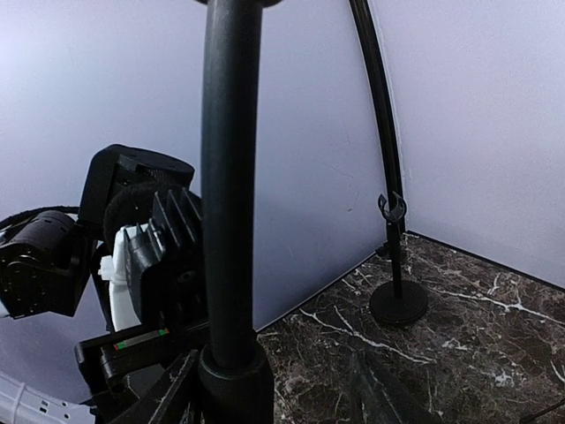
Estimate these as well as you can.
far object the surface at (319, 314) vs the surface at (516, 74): surface at (319, 314)
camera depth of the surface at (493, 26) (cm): 35
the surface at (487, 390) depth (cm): 31
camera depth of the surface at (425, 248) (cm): 65
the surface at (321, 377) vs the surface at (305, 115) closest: surface at (321, 377)
